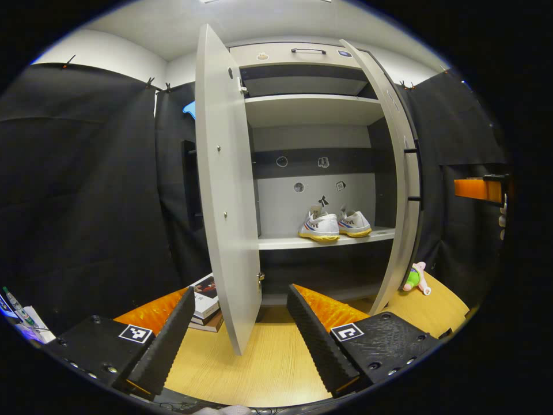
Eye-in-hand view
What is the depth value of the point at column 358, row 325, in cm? 7.2
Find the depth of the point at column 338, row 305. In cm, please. 10.4
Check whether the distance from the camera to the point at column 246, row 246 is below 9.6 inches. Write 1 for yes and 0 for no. 0
